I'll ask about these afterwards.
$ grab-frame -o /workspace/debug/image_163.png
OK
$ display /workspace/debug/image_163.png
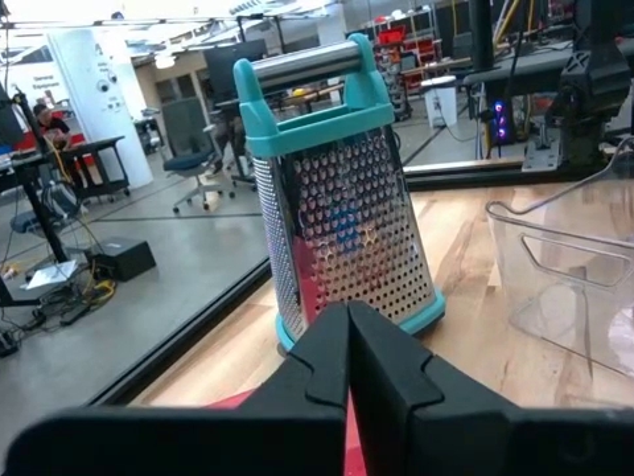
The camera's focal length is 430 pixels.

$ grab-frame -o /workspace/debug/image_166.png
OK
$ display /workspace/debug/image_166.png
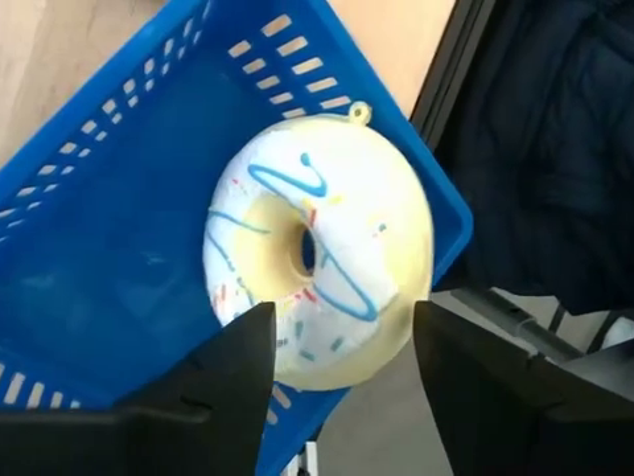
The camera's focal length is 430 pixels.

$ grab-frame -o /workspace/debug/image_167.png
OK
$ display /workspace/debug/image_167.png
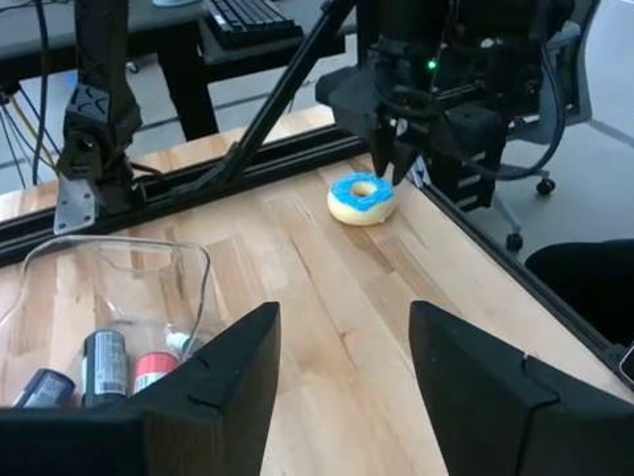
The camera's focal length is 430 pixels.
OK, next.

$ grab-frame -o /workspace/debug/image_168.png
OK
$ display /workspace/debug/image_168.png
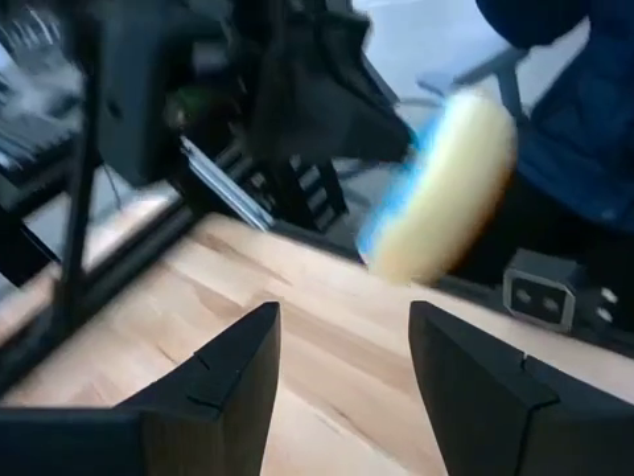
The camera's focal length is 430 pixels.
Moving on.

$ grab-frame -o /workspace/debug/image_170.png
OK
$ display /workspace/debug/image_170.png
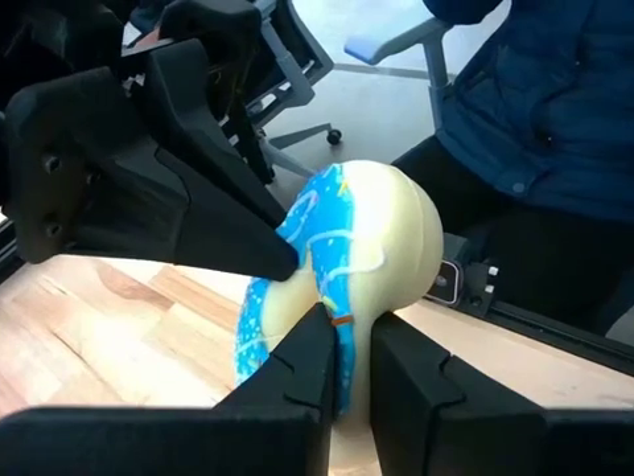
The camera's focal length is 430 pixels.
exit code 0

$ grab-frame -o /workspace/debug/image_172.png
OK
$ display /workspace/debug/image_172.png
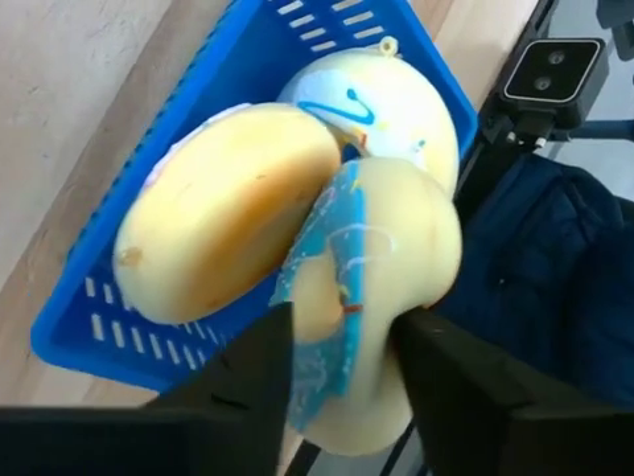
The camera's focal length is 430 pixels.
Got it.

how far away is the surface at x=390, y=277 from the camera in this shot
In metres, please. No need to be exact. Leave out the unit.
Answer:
0.1
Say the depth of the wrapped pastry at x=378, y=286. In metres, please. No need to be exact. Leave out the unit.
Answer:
0.1
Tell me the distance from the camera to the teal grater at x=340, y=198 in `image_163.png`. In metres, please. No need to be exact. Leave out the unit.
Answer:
0.3
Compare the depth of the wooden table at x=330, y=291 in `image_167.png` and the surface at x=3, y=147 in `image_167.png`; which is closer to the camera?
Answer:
wooden table at x=330, y=291 in `image_167.png`
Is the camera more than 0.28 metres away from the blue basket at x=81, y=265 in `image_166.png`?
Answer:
no
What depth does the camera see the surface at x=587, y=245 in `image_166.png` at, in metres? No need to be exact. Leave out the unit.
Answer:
0.3
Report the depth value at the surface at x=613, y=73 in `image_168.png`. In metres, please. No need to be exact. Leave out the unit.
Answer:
0.6
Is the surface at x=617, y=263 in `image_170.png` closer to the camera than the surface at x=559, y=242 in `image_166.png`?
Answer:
no
